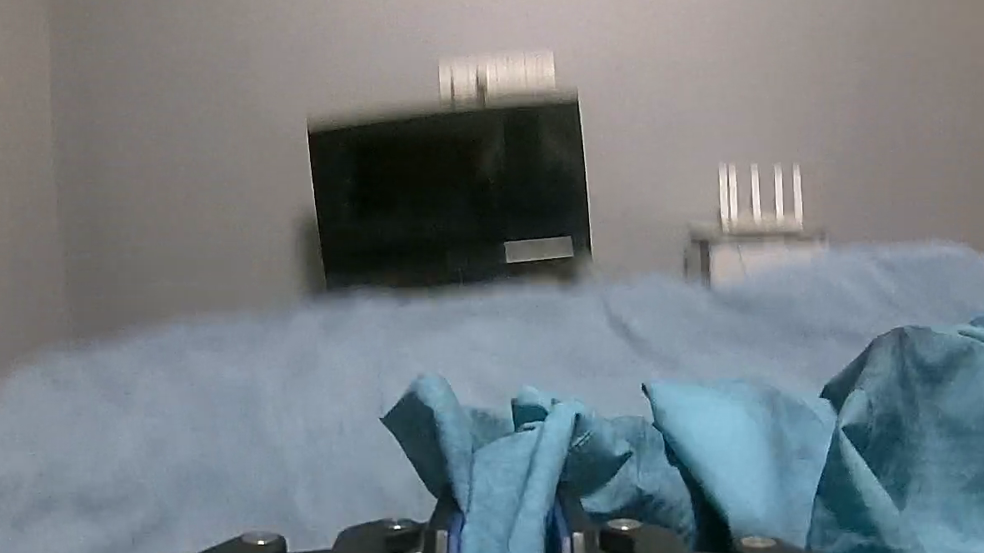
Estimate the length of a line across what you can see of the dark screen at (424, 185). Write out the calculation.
Physical size ~ 94.5 cm
Edge pixels: (313, 194), (586, 172)
Apparent size = sqrt((586 - 313)**2 + (194 - 172)**2) = 274 px
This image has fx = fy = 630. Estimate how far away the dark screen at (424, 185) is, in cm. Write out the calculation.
Distance from the camera = focal length * physical size / apparent size = 630 * 94.5 / 274 = 217.3 cm
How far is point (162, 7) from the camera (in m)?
2.043
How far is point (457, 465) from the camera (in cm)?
14.5
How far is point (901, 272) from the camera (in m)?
0.775
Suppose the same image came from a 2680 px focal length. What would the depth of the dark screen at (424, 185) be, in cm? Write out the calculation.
Distance from the camera = focal length * physical size / apparent size = 2680 * 94.5 / 274 = 924.3 cm
